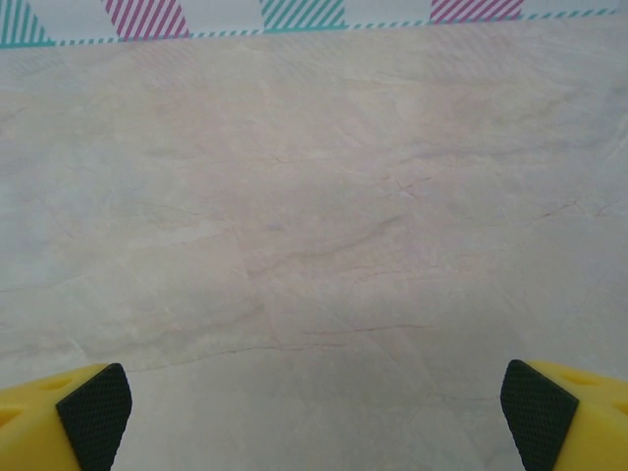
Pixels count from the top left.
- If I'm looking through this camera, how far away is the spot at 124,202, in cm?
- It's roughly 25.8 cm from the lens.
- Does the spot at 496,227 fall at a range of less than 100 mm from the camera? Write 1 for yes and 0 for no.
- 0
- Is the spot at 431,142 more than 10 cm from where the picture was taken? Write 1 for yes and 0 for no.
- 1
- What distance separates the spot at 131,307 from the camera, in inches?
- Looks like 8.2 in.
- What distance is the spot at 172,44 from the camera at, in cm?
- Maybe 39.1 cm.
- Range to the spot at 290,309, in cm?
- Depth: 19.8 cm.
